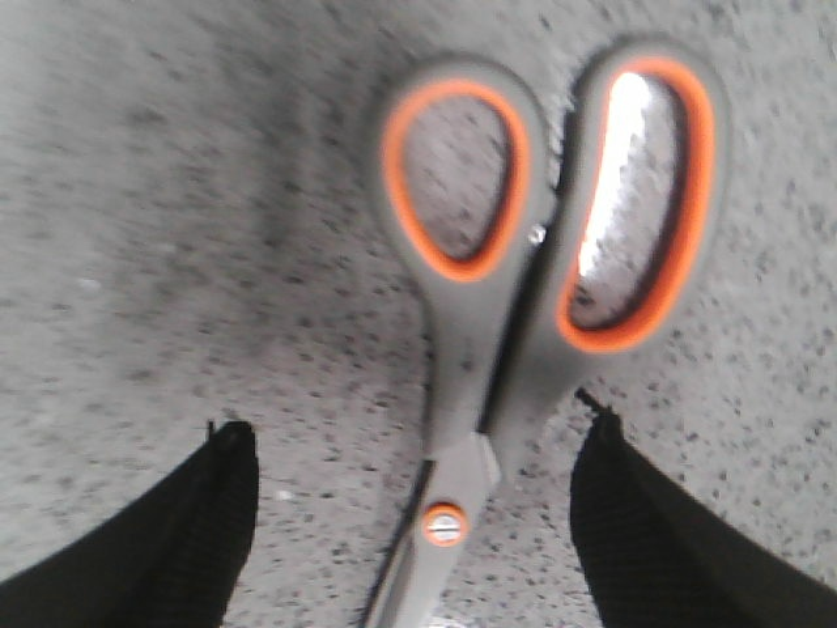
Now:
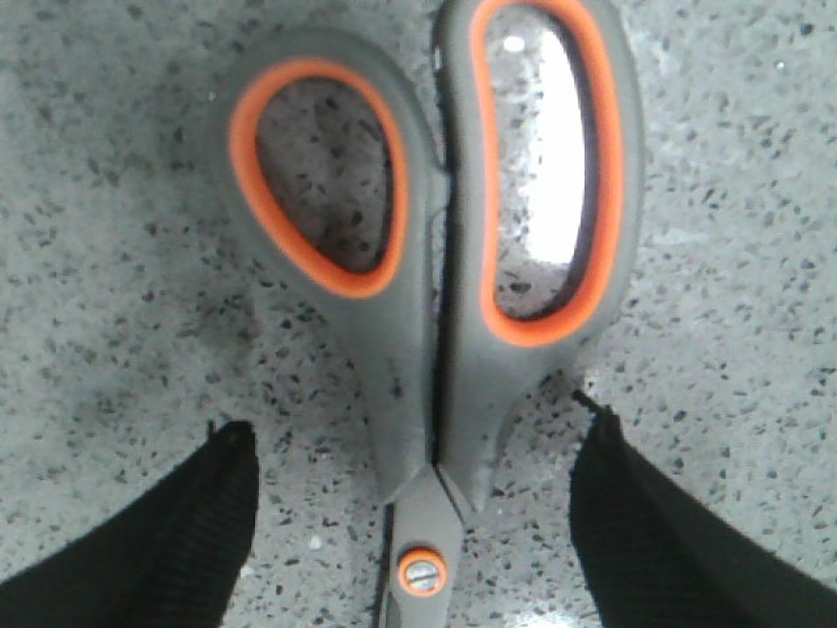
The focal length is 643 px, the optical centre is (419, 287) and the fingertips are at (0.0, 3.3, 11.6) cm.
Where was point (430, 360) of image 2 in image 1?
[500, 345]
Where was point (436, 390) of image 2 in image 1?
[497, 372]
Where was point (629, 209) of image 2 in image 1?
[698, 256]
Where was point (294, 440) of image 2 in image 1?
[359, 390]
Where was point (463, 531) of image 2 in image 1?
[485, 498]
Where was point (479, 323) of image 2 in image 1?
[550, 324]
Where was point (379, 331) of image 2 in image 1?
[464, 312]
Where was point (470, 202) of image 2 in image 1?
[569, 223]
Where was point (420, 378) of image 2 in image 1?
[490, 359]
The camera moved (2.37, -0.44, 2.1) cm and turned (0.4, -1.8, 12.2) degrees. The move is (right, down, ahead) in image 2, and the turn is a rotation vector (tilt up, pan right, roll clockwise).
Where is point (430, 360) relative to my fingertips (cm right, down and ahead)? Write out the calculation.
In image 1: (500, 345)
Lens distortion: small
Corrected for the turn = (500, 345) rotated by (-0.4, 1.8, -12.2) degrees = (531, 329)
Parallax in x = 531 - 430 = 101 px
Pixels from centre = 531 - 419 = 112 px
Depth = (focal length * move right - pixels from centre * move ahead) / parallax = (643 * 2.37 - 112 * 2.1) / 101 = (1523.91 - 235.2) / 101 = 1288.71 / 101 = 12.8 cm
Right of the camera = (x - centre x) * depth / focal length = (430 - 419) * 12.8 / 643 = 0.2 cm
Down from the camera = (y - centre y) * depth / focal length = (360 - 287) * 12.8 / 643 = 1.5 cm
From the fingertips = (right, down, depth) - fingertips = (0.2, 1.5, 12.8) - (0.0, 3.3, 11.6) = (0.2, -1.8, 1.2) cm
If I closed now, would that point be between the fingertips? no
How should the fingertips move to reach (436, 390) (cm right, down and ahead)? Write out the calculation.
In image 1: (497, 372)
Lens distortion: small
Corrected for the turn = (497, 372) rotated by (-0.4, 1.8, -12.2) degrees = (534, 356)
Parallax in x = 534 - 436 = 98 px
Pixels from centre = 534 - 419 = 115 px
Depth = (focal length * move right - pixels from centre * move ahead) / parallax = (643 * 2.37 - 115 * 2.1) / 98 = (1523.91 - 241.5) / 98 = 1282.41 / 98 = 13.1 cm
Right of the camera = (x - centre x) * depth / focal length = (436 - 419) * 13.1 / 643 = 0.3 cm
Down from the camera = (y - centre y) * depth / focal length = (390 - 287) * 13.1 / 643 = 2.1 cm
From the fingertips = (right, down, depth) - fingertips = (0.3, 2.1, 13.1) - (0.0, 3.3, 11.6) = (0.3, -1.2, 1.5) cm
If I closed now, would that point be between the fingertips? no
